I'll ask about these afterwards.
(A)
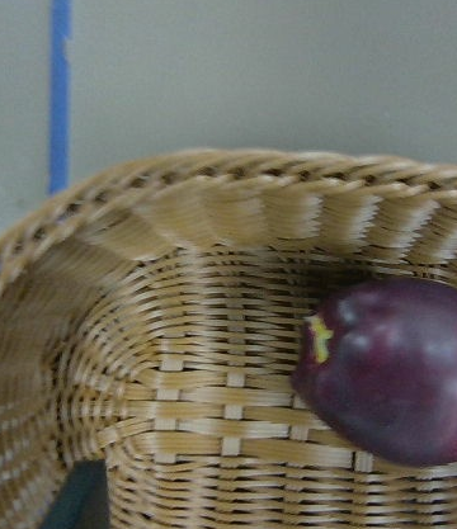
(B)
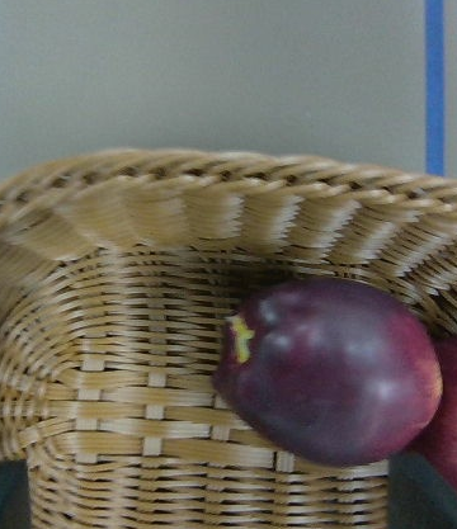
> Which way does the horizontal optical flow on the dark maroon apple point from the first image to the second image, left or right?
left
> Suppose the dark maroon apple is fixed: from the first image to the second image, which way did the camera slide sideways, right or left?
right
